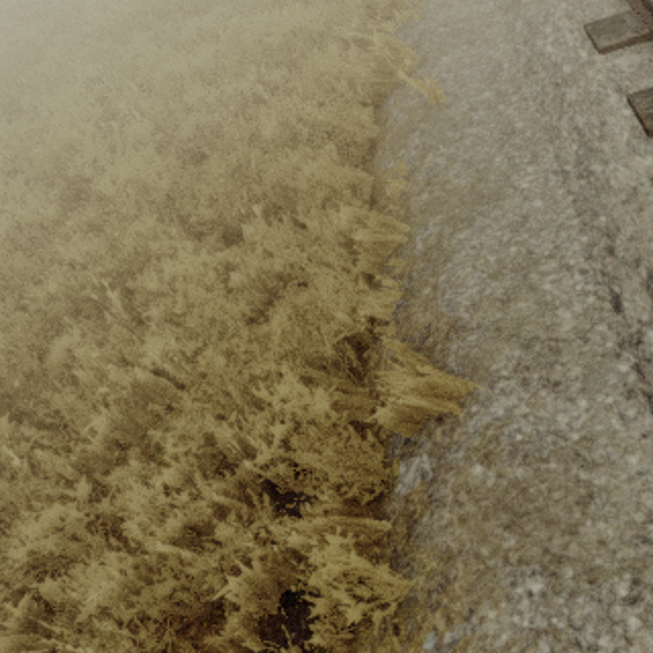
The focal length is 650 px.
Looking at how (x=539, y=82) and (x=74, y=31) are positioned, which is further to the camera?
(x=74, y=31)

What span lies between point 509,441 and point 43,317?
14.5 ft

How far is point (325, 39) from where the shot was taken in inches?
305

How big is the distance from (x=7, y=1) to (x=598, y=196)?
16.1m

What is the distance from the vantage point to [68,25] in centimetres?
1304

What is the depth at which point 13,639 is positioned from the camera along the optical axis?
3712 millimetres

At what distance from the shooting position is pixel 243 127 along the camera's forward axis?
22.6 feet

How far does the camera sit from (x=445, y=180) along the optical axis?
465 centimetres

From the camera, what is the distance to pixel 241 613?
3354 mm

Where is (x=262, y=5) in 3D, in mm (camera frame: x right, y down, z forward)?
(-848, -4708, 9964)

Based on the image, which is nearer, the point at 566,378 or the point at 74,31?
the point at 566,378

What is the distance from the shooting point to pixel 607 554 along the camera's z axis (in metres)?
2.41

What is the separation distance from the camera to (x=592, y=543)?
246 cm

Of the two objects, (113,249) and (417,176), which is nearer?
(417,176)

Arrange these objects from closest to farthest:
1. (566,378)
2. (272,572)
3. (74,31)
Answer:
(566,378), (272,572), (74,31)

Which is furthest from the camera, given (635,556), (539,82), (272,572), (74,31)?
(74,31)

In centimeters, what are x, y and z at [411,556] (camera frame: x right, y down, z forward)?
(41, 108, 304)

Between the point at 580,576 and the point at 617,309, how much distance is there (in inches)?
55.8

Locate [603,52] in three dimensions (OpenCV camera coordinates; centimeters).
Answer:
(208, -207, 461)

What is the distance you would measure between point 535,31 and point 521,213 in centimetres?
237

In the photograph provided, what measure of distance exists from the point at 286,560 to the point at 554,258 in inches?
86.8

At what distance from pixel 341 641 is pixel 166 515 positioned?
55.0 inches

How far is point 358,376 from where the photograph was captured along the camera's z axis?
4318mm
